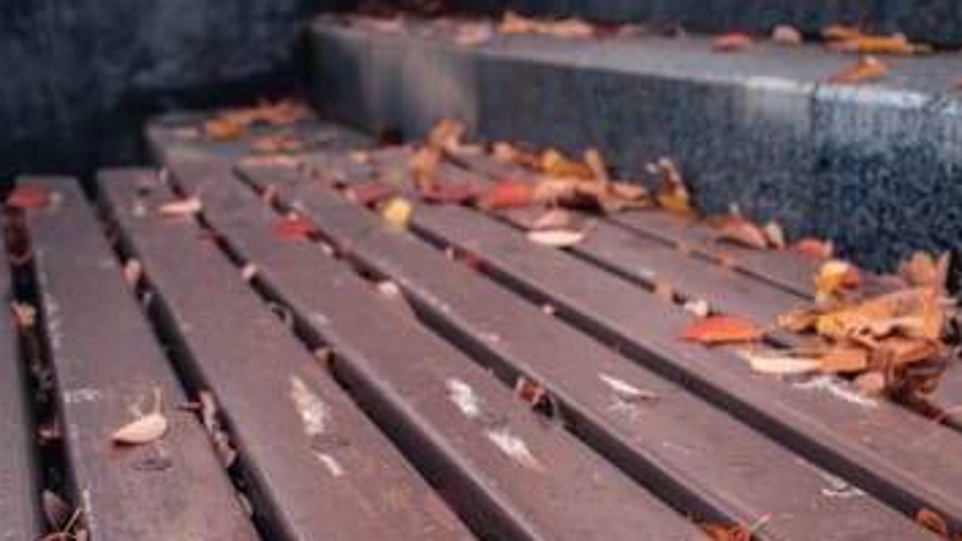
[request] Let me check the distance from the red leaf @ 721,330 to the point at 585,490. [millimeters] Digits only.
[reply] 217
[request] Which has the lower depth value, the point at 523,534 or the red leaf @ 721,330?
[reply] point at 523,534
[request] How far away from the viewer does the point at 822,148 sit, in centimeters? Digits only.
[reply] 119.6
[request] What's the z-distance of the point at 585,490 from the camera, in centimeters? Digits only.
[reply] 82.7
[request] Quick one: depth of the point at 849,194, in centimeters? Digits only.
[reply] 117.4
